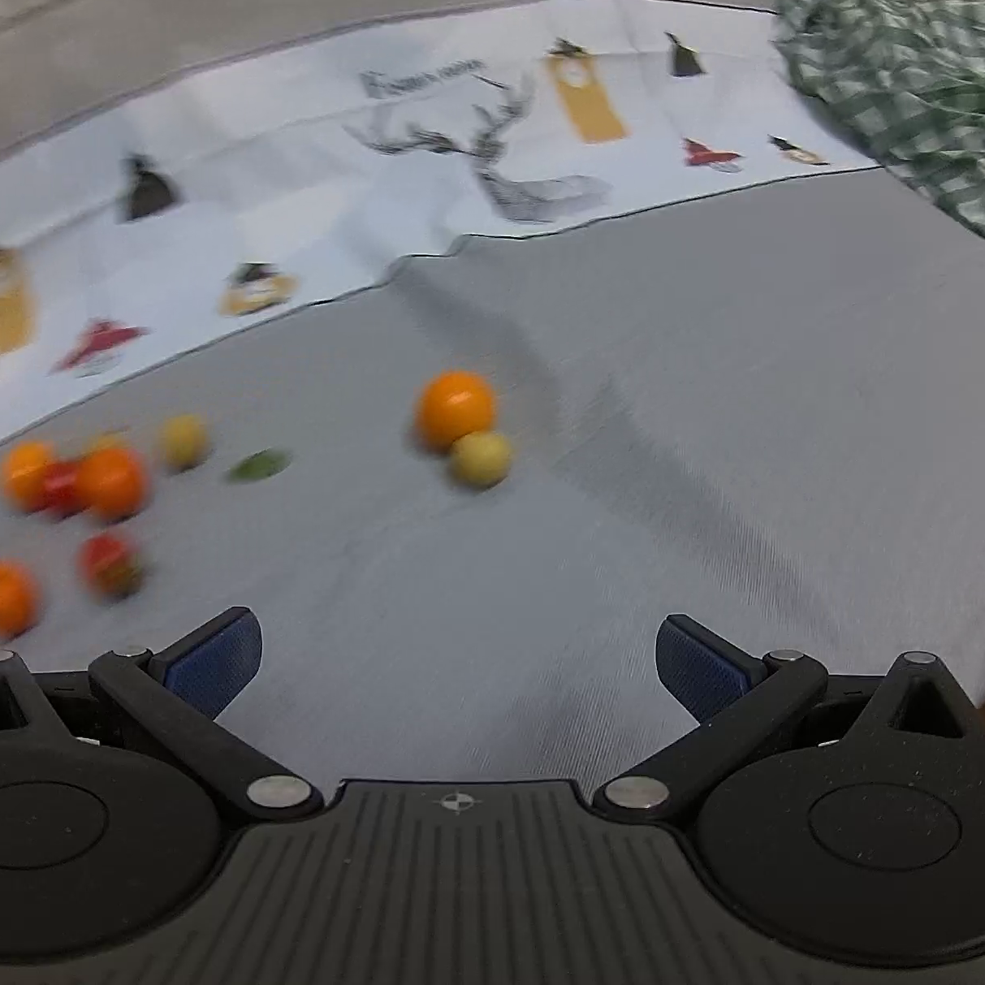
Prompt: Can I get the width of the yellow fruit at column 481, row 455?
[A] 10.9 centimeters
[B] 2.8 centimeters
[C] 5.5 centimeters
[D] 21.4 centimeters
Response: [B]

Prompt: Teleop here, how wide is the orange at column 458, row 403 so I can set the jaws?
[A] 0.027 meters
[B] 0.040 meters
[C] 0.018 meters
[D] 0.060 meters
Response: [B]

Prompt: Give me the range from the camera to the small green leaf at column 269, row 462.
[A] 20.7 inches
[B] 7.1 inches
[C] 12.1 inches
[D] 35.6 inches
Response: [C]

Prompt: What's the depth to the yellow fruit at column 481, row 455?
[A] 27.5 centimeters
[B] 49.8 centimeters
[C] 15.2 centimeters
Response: [A]

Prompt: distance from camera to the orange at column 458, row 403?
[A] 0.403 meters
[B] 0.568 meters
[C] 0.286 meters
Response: [C]

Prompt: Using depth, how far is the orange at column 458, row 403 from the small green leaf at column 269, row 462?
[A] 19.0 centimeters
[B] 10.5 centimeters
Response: [B]

